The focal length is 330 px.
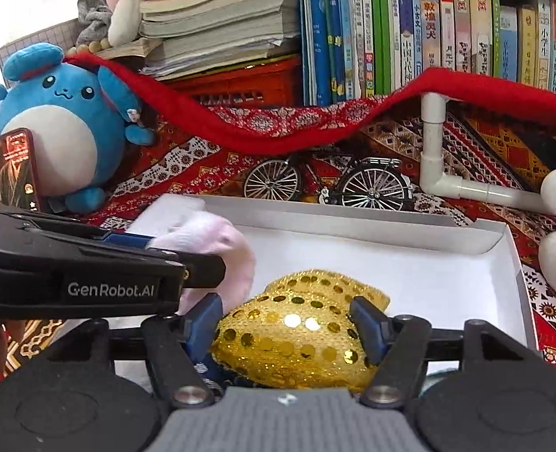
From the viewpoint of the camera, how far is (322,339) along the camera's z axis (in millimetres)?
117

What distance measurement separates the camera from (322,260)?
10.28 inches

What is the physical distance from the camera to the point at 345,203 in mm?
309

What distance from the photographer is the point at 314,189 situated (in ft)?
1.08

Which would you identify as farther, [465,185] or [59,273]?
[465,185]

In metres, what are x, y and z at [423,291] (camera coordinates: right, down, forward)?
(0.105, 0.048, 0.219)

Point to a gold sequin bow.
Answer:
[292, 337]

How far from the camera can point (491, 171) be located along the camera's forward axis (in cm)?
29.5

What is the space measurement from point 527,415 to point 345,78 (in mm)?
336

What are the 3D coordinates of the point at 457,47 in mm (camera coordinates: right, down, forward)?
(184, -184, 267)

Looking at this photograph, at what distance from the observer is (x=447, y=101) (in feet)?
0.86

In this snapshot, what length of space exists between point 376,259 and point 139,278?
0.646ft

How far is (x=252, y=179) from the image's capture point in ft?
1.20

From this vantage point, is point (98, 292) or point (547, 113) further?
point (547, 113)

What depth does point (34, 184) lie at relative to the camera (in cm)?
30.4

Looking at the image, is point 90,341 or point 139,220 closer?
point 90,341

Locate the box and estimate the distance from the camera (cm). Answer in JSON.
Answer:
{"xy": [492, 240], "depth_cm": 22.2}

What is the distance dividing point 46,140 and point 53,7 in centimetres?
30.7

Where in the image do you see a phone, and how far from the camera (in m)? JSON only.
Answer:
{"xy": [13, 169], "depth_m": 0.293}

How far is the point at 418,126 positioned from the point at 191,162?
0.919 ft
